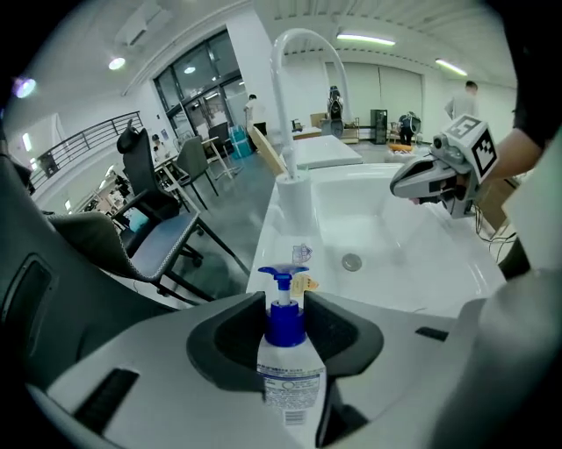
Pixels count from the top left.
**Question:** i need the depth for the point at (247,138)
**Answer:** ~318.7 centimeters

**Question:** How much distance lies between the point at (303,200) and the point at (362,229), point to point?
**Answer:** ~31.9 centimeters

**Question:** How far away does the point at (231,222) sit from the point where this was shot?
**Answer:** ~126.4 centimeters

